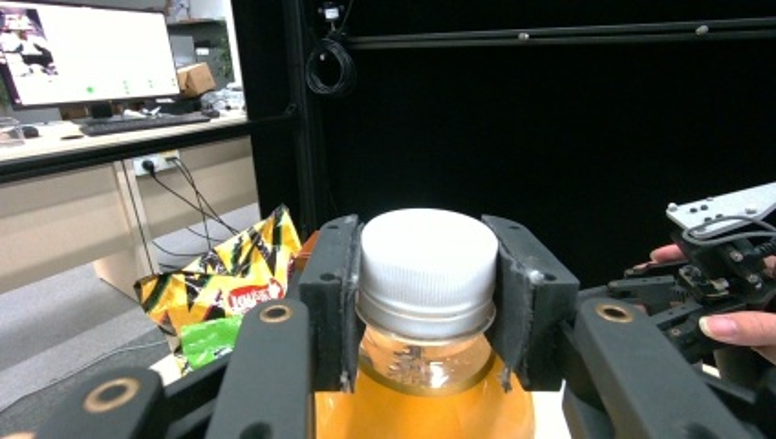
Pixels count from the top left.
Is the brown box seen at 194,77 farther from or closer to the camera than the white ribbed cap seen at 412,300? State which. -> farther
Quick one: is the bottle closer to the lens than the brown box seen at 194,77, or farther? -> closer
Relative to the bottle, is the brown box seen at 194,77 on the left or the right in the image? -> left
Given that the white ribbed cap seen at 412,300 won't move, must the brown box seen at 194,77 go left or right to reach it? -> right
Does the width of the brown box seen at 194,77 exceed 80 millimetres? (yes/no) -> yes
which way does the brown box seen at 194,77 move in the image to get to the white ribbed cap seen at 412,300, up or down? -> down
Answer up or down. In the frame, which way is the brown box seen at 194,77 from the bottle? -> up
